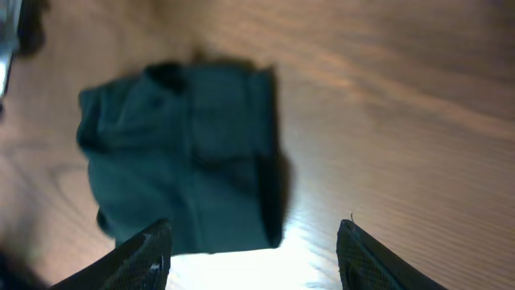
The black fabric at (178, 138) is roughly 0.189m across.
